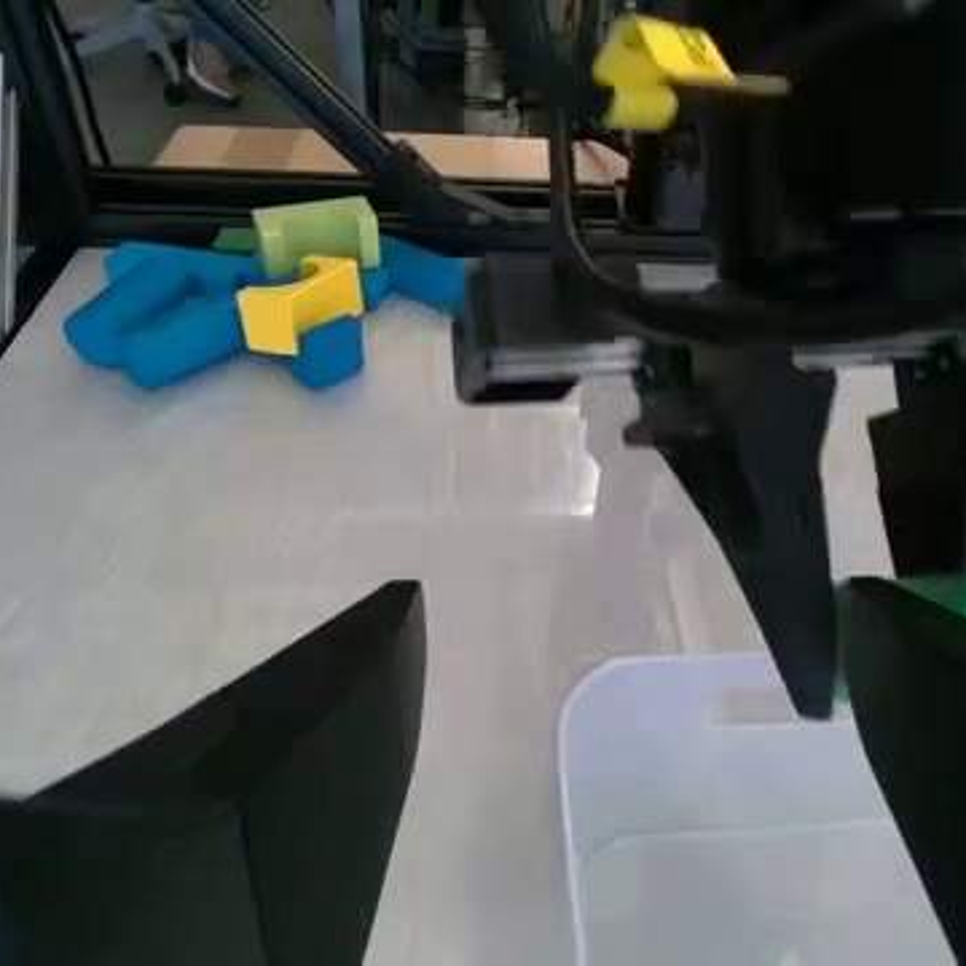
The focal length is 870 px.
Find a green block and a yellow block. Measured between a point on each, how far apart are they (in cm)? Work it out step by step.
Green block: pixel (320, 226), depth: about 46.0 cm
Yellow block: pixel (285, 309), depth: about 41.1 cm
Offset across the image: about 5.4 cm
Depth offset = 46.0 - 41.1 = 4.9 cm
Distance = sqrt(offset across the image^2 + depth offset^2) = sqrt(5.4^2 + 4.9^2) = 7.3 cm
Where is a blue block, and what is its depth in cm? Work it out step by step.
Position in the image: (326, 363)
Edges: (293, 372), (360, 338)
Size in pixels = sqrt((360 - 293)^2 + (372 - 338)^2) = 75 px
True size: about 3.6 cm
Depth = focal length * true size / size in pixels = 870 * 3.6 / 75 = 41.8 cm
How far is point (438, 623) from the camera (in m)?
0.322
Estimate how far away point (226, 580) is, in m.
0.331
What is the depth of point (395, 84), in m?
2.375
